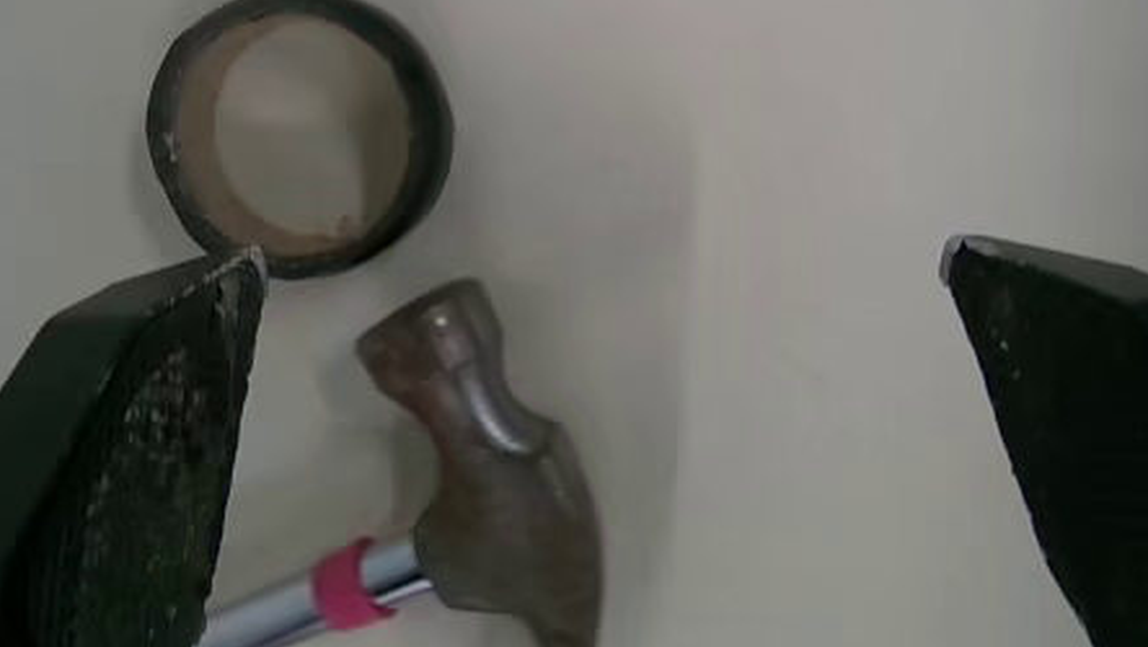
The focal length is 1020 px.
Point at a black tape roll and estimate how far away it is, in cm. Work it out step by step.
Pixel: (221, 223)
Endpoints: (169, 195), (431, 65)
Apparent span = √((431 − 169)² + (195 − 65)²) = 292 px
True span ≈ 4.1 cm
Distance from the camera = focal length × true span / apparent span = 1020 × 4.1 / 292 = 14.3 cm
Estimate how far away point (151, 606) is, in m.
0.072
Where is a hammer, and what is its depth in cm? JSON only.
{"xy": [502, 542], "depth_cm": 13.3}
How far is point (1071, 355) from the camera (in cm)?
8.2
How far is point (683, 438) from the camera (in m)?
0.142
